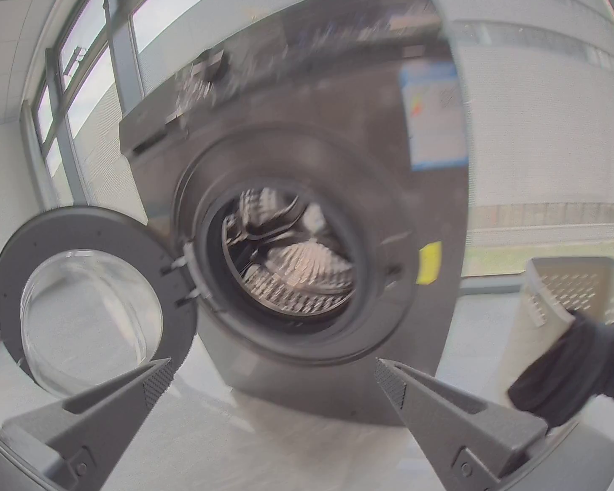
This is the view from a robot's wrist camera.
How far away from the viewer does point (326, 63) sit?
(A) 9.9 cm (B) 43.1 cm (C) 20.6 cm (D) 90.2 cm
C
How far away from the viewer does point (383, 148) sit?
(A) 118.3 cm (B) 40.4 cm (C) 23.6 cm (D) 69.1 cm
C
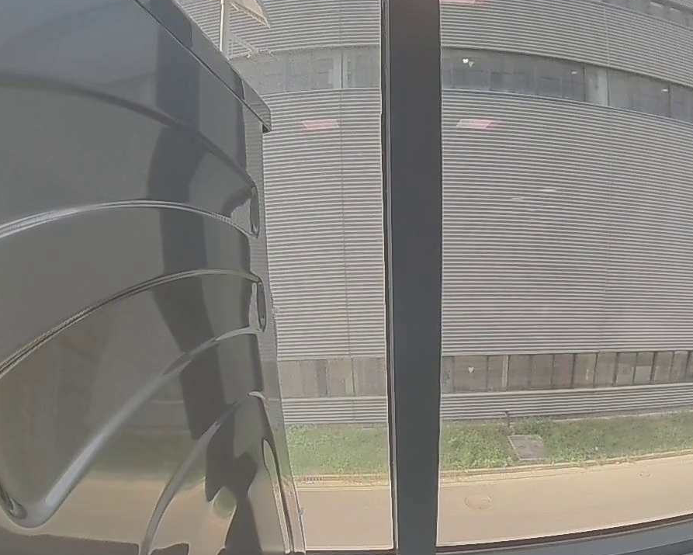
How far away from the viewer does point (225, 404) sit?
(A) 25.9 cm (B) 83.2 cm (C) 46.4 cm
A
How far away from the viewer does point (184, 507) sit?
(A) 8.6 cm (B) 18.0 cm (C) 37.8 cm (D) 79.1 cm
B
